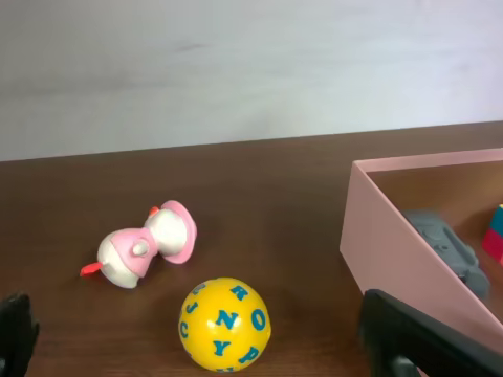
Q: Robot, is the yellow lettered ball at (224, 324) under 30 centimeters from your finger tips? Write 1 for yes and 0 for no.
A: 1
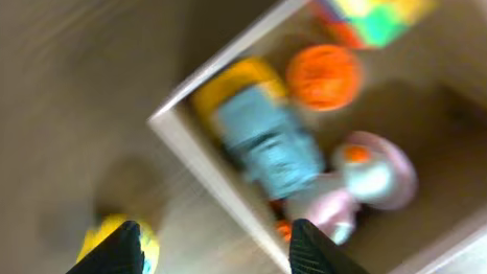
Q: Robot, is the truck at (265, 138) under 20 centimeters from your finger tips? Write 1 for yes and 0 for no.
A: 1
